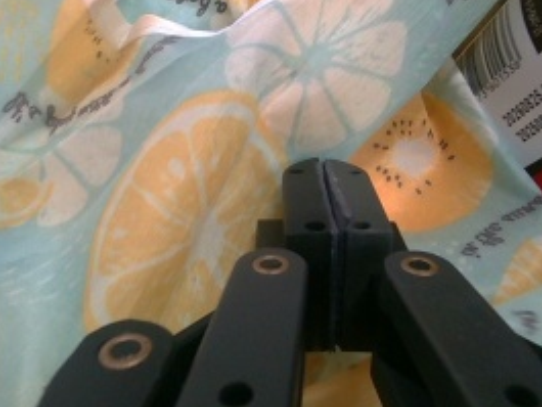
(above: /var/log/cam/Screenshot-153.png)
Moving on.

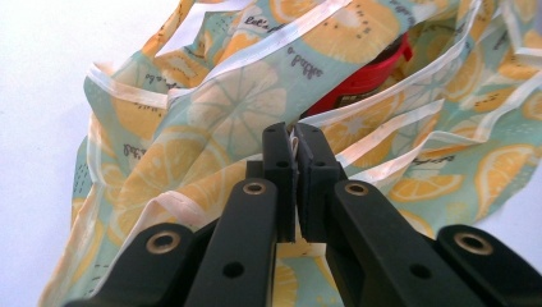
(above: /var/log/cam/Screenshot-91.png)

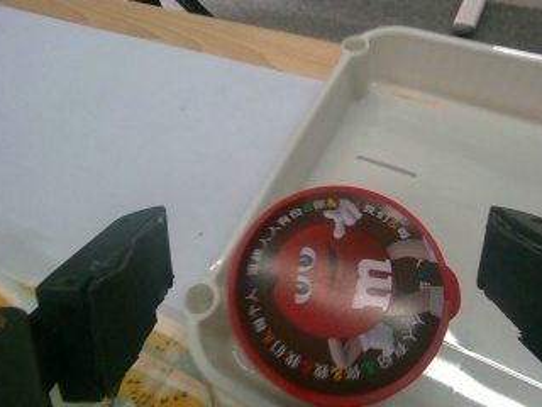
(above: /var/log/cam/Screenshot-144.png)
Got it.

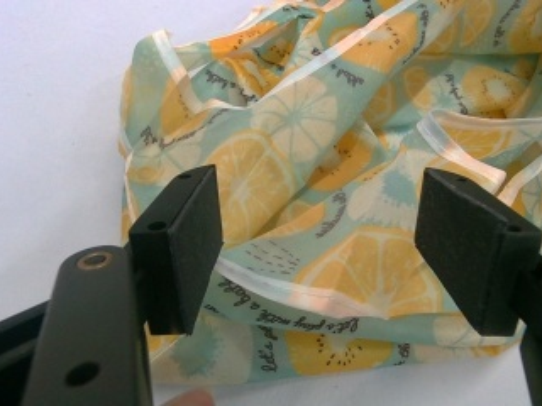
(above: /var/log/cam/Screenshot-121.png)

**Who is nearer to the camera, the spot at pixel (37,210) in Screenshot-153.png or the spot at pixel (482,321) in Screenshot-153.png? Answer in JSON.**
{"answer": "spot at pixel (482,321) in Screenshot-153.png"}

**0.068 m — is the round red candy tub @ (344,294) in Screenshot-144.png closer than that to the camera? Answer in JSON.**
{"answer": false}

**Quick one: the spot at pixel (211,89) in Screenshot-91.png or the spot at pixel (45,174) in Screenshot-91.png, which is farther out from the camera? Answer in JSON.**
{"answer": "spot at pixel (45,174) in Screenshot-91.png"}

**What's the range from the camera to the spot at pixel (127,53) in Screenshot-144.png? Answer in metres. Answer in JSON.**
{"answer_m": 0.302}

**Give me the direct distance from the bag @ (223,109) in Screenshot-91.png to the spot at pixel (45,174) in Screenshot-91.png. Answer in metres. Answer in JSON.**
{"answer_m": 0.132}

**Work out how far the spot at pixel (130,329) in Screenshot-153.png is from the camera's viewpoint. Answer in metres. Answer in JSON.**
{"answer_m": 0.064}

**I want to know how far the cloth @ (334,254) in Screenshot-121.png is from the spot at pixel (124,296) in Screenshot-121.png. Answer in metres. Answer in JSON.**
{"answer_m": 0.072}

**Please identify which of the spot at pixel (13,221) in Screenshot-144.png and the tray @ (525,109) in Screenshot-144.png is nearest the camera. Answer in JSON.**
{"answer": "tray @ (525,109) in Screenshot-144.png"}

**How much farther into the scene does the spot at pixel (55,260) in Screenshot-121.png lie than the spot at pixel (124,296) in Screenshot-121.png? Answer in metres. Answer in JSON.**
{"answer_m": 0.105}

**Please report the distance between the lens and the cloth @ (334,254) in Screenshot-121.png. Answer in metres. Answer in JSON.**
{"answer_m": 0.118}

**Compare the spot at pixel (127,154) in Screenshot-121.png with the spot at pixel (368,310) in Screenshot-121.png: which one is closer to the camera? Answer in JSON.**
{"answer": "spot at pixel (368,310) in Screenshot-121.png"}

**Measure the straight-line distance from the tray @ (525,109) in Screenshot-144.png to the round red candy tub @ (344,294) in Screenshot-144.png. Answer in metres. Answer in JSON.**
{"answer_m": 0.180}

